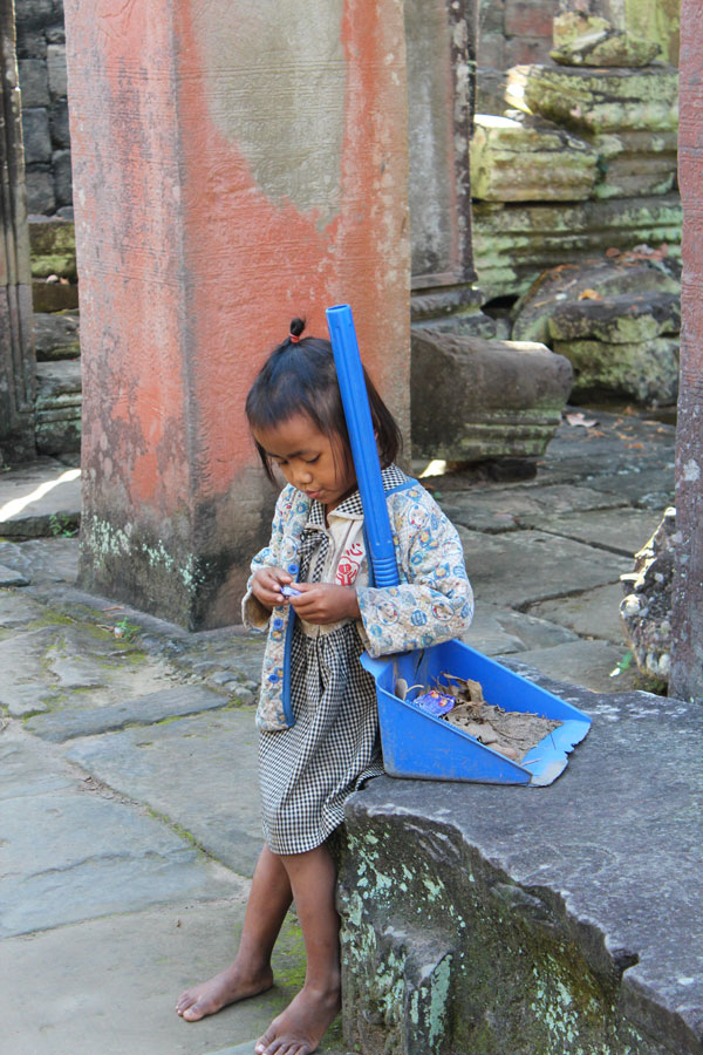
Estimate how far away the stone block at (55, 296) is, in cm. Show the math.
Edge pixels: (32, 296), (78, 296)
Real size ≈ 30.7 cm
Apparent size = 78 - 32 = 46 px
Focal length ≈ 1340 px
Depth = focal length × real size / apparent size = 1340 × 30.7 / 46 = 894.3 cm
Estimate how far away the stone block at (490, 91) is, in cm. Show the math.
Edge pixels: (492, 68), (491, 114)
Real size ≈ 35.6 cm
Apparent size = √((492 - 491)² + (114 - 68)²) = 46 px
Depth = focal length × real size / apparent size = 1340 × 35.6 / 46 = 1037.0 cm
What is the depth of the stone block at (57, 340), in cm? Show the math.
Edge pixels: (57, 313), (57, 360)
Real size ≈ 26.8 cm
Apparent size = 360 - 313 = 47 px
Depth = focal length × real size / apparent size = 1340 × 26.8 / 47 = 764.1 cm
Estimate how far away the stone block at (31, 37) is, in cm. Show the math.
Edge pixels: (30, 15), (30, 60)
Real size ≈ 37.5 cm
Apparent size = 60 - 15 = 45 px
Depth = focal length × real size / apparent size = 1340 × 37.5 / 45 = 1116.7 cm
